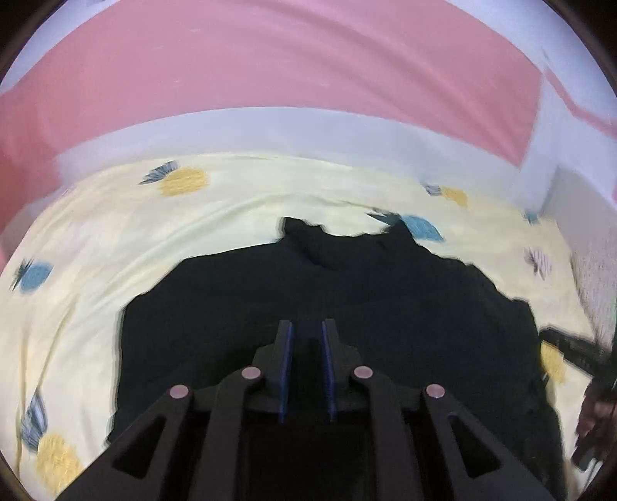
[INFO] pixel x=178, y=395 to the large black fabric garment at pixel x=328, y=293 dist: 22cm
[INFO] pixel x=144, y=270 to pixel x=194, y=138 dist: 40cm
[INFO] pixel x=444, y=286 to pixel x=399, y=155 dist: 45cm
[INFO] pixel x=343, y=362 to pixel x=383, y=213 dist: 44cm
